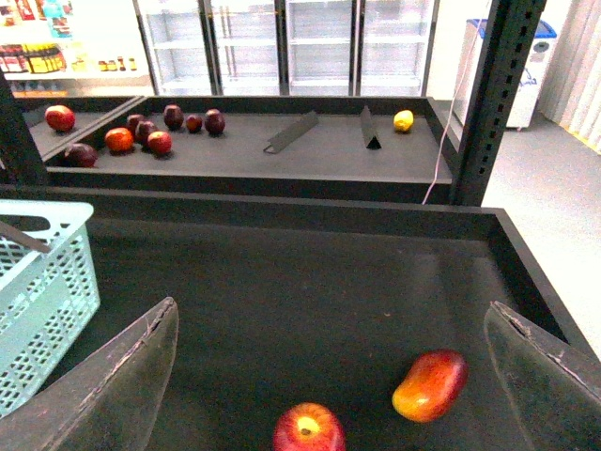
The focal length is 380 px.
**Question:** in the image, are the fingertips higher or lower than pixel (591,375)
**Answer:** higher

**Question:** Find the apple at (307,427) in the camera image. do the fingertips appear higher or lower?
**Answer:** higher

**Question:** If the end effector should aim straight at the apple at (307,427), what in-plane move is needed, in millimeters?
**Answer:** left 1, down 328

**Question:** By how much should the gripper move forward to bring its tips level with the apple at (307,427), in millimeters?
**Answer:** 172

